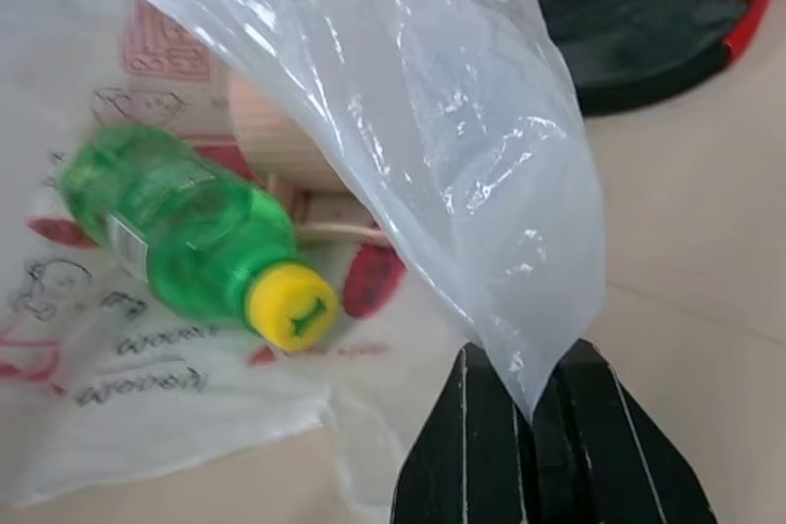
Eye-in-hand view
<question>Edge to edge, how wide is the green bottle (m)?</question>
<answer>0.052 meters</answer>
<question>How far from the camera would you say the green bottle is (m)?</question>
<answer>0.198 meters</answer>
